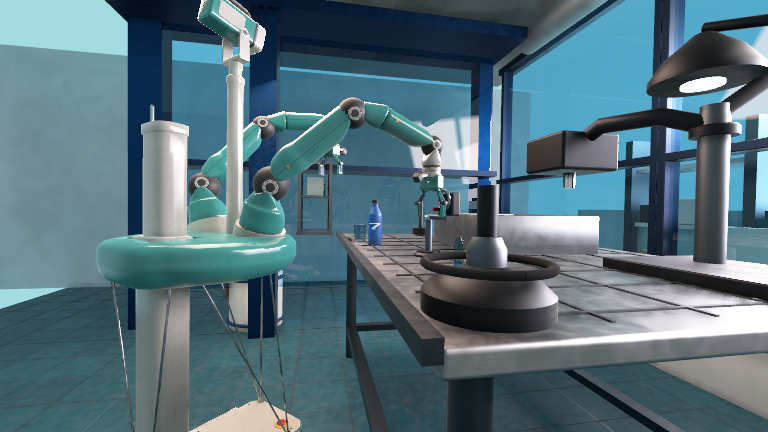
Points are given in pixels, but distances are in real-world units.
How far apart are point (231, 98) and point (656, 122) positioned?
4.497 ft

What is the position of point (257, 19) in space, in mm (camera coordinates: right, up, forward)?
(-969, 1506, 2577)

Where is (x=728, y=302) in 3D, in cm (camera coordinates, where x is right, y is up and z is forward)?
(68.8, -17.3, 67.2)

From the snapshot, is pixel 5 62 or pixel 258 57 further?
pixel 5 62

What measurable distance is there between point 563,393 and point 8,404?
293.8cm

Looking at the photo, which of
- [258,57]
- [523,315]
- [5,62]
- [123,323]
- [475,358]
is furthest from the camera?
[5,62]

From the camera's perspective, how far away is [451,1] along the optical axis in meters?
2.83

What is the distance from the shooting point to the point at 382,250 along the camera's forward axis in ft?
4.67

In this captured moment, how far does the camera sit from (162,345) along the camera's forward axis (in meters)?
0.85

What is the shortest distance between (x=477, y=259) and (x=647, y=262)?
71.4cm

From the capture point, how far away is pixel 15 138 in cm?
400.9

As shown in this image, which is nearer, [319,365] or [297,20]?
[319,365]

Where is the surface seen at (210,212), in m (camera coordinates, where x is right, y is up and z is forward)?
(-0.616, 0.012, 1.193)

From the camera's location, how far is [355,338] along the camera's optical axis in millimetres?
2090

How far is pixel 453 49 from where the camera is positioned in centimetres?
318.9

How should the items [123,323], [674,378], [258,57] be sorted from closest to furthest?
[674,378] → [258,57] → [123,323]

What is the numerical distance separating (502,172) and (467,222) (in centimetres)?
273.8

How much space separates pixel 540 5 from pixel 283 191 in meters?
3.00

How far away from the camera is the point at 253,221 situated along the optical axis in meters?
1.01

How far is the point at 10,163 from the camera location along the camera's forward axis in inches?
157.67

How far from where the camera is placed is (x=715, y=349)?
0.51m

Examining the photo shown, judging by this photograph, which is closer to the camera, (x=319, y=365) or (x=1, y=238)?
(x=319, y=365)

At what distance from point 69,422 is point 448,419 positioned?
6.622 feet
